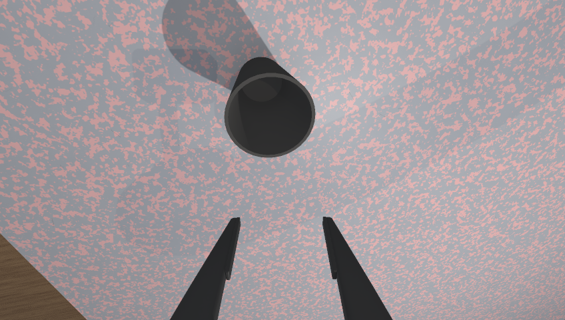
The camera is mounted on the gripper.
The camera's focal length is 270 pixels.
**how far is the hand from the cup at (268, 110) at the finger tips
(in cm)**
about 20 cm

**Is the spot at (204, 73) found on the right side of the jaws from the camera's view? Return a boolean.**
false

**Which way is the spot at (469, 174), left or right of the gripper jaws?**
right

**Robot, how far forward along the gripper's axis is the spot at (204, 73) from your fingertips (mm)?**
about 211 mm

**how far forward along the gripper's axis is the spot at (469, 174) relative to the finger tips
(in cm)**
about 28 cm

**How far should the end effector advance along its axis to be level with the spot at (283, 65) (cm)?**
about 22 cm

